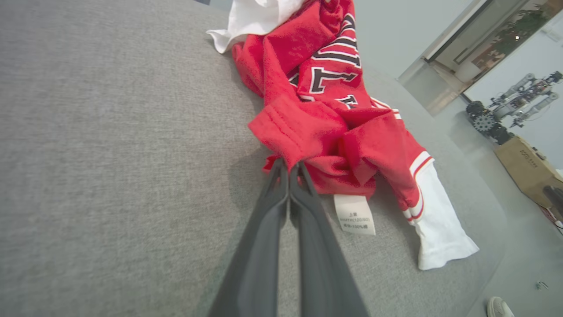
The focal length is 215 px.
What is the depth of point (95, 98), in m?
0.13
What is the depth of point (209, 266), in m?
0.11
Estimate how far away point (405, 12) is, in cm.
82.4
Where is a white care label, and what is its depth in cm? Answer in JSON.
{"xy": [354, 215], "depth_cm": 16.1}
